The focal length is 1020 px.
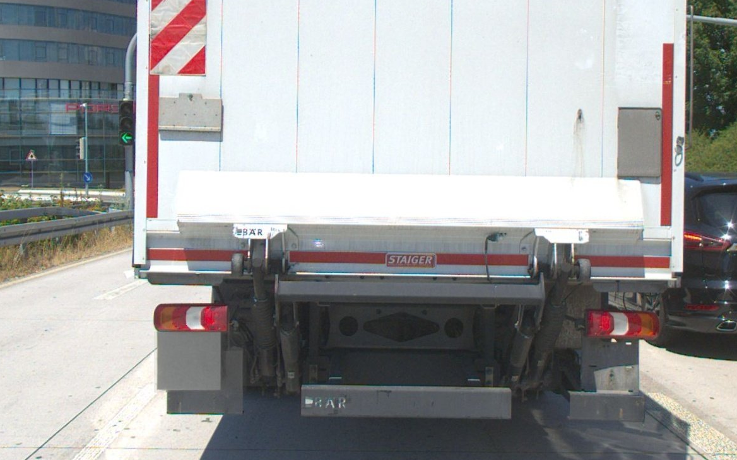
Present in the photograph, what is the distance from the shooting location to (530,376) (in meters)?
5.00

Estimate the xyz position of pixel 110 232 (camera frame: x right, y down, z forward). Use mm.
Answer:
(-5996, 49, 23664)

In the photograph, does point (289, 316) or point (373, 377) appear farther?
point (289, 316)

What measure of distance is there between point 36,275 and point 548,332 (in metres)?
11.5

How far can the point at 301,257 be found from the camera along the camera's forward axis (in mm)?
4612

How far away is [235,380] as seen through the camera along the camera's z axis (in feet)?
15.8

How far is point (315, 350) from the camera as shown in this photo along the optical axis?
5.09 meters

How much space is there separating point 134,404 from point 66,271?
990 cm

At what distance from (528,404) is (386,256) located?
278 centimetres

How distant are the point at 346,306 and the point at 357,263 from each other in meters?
0.43

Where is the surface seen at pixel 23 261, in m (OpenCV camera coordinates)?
(-5.76, 0.51, 16.97)

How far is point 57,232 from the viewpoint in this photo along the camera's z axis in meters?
18.6

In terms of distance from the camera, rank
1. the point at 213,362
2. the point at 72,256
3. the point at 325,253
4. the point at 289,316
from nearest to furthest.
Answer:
1. the point at 325,253
2. the point at 213,362
3. the point at 289,316
4. the point at 72,256

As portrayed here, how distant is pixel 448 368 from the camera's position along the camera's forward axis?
207 inches

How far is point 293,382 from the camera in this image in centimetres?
506

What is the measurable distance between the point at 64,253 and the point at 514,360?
48.4ft

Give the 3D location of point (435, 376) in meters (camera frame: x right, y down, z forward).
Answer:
(0.34, 0.70, 5.19)

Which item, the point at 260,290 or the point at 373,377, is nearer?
the point at 373,377

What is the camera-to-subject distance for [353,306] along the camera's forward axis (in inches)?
201

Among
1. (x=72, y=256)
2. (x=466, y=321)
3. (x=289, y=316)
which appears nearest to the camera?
(x=466, y=321)

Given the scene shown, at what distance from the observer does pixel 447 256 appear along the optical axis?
4659 mm

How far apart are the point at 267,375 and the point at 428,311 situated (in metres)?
0.95

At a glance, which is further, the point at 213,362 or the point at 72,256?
the point at 72,256
